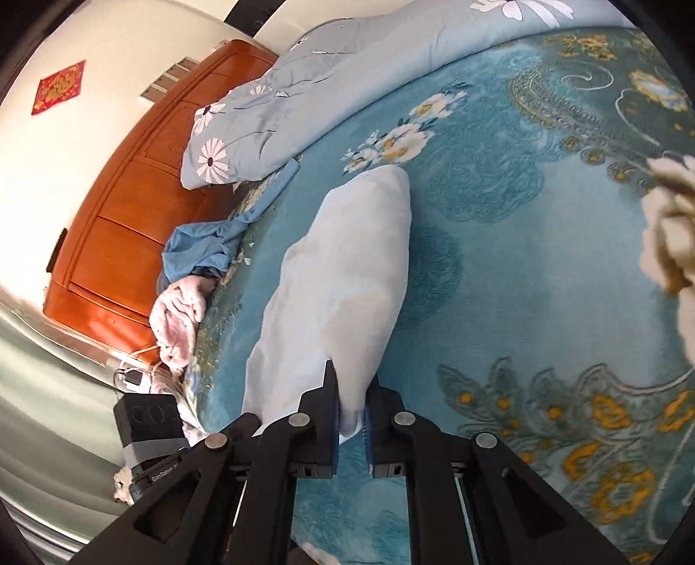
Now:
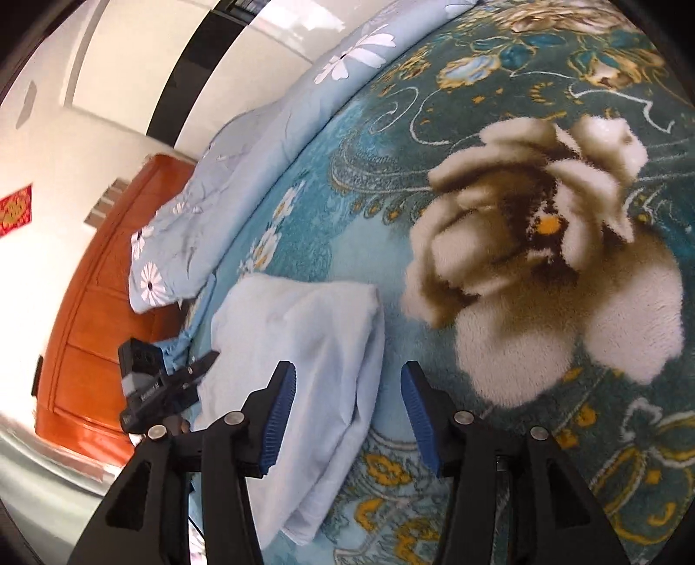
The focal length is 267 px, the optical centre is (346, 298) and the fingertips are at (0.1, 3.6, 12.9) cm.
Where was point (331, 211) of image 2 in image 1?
[529, 135]
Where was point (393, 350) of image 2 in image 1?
[633, 300]
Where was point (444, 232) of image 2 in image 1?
[670, 219]
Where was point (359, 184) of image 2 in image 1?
[565, 125]
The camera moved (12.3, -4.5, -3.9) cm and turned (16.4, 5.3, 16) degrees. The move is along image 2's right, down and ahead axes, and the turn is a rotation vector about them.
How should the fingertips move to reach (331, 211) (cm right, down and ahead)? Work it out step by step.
In image 1: (529, 135)
Lens distortion: too large to triangulate
Depth by eye ≈ 25.6 cm
Right of the camera ≈ -1.5 cm
Down from the camera ≈ -8.7 cm
From the fingertips = (right, down, depth) - fingertips = (-1.5, -8.7, 25.6) - (0.1, 3.6, 12.9) = (-1.6, -12.3, 12.7) cm
If I closed now, would that point be between the fingertips? no
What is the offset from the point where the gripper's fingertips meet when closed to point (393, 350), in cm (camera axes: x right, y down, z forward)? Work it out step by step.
In image 1: (633, 300)
Lens distortion: too large to triangulate
Depth by eye ≈ 13.6 cm
Right of the camera = (x - centre x) × depth / focal length = (393 - 346) × 13.6 / 267 = 2.4 cm
Down from the camera = (y - centre y) × depth / focal length = (350 - 298) × 13.6 / 267 = 2.6 cm
From the fingertips = (right, down, depth) - fingertips = (2.4, 2.6, 13.6) - (0.1, 3.6, 12.9) = (2.3, -1.0, 0.7) cm
If I closed now, would that point be between the fingertips? maybe
